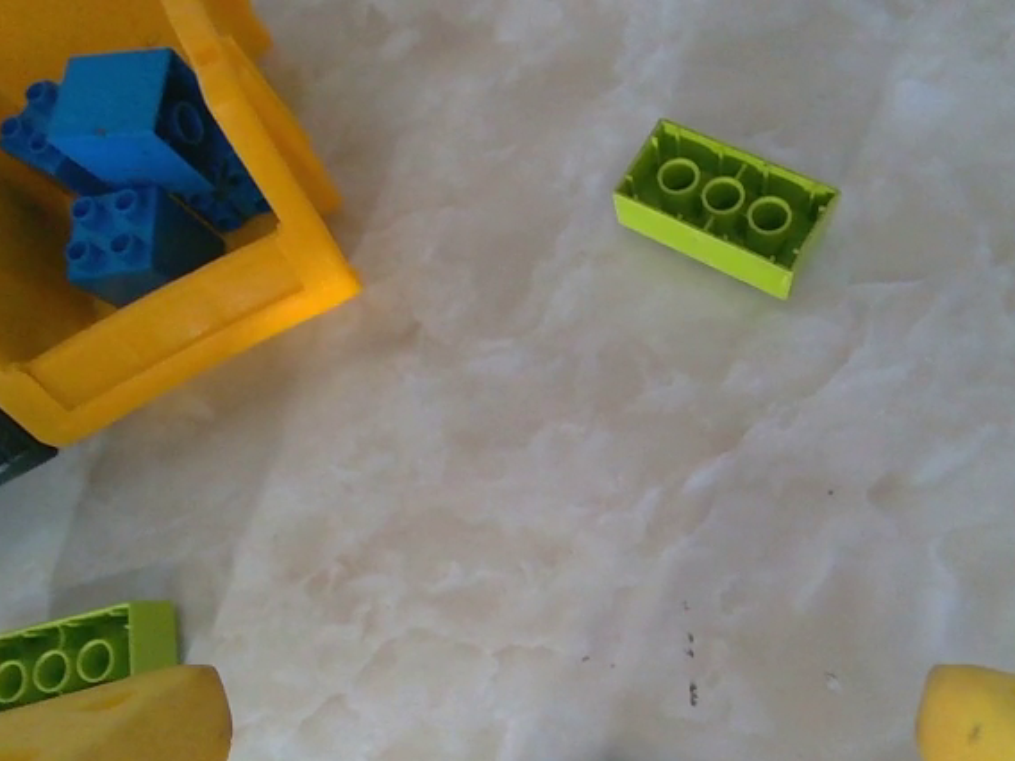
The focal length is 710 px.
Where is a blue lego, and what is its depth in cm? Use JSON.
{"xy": [134, 240], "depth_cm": 23.0}
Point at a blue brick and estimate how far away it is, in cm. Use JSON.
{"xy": [134, 120], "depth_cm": 21.5}
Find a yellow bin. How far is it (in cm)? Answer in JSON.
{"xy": [83, 361], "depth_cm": 22.4}
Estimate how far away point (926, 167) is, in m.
0.234
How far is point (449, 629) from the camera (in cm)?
22.6
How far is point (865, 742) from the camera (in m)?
0.196
